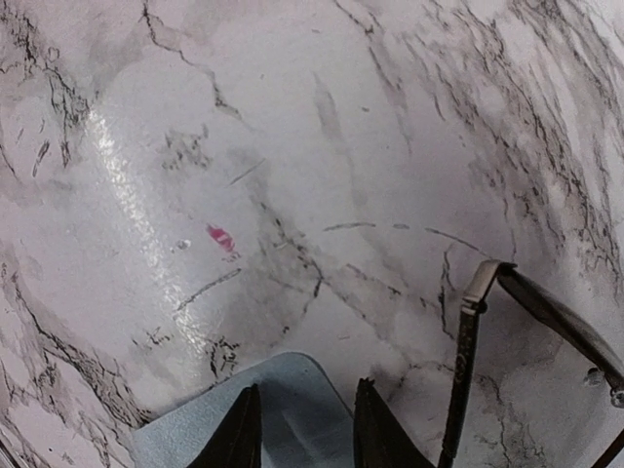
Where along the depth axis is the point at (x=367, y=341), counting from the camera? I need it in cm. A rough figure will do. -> ~10 centimetres.
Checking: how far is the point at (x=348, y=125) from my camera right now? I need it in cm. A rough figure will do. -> ~9 centimetres.
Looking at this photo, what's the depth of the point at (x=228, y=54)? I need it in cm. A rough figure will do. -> ~9 centimetres.
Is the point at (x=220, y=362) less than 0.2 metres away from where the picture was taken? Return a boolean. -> True
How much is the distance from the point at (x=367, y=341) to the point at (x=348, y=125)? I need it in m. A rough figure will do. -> ~0.06 metres.
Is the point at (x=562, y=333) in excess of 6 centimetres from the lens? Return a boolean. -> True
